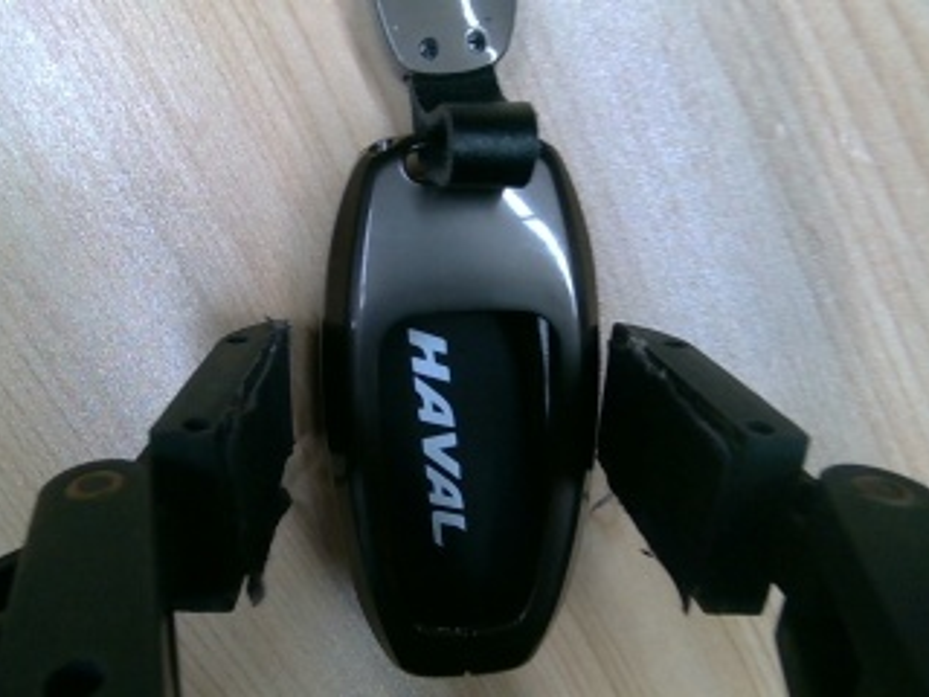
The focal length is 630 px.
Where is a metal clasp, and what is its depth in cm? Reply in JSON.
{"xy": [442, 30], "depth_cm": 10.2}
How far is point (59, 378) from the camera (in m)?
0.115
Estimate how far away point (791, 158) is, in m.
0.113
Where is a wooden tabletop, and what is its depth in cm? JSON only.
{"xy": [1, 187], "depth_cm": 10.6}
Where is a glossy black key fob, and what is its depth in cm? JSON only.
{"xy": [451, 422], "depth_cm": 10.0}
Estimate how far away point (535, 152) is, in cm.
8.1
